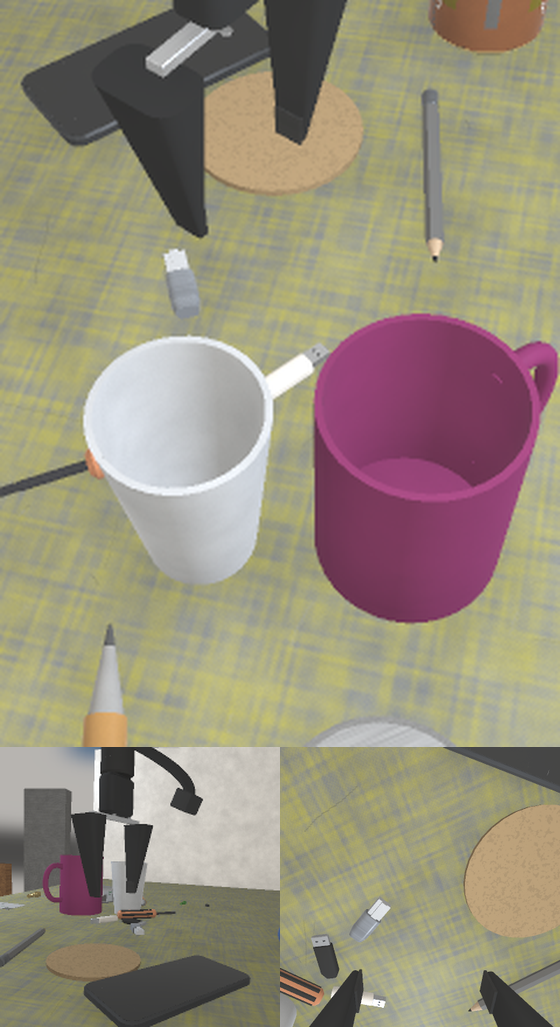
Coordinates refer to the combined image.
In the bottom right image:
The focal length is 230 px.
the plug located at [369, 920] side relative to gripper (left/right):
left
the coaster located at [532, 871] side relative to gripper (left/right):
right
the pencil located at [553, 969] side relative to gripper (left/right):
right
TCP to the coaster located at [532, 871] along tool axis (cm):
6
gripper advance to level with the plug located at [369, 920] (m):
0.05
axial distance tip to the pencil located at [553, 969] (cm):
5
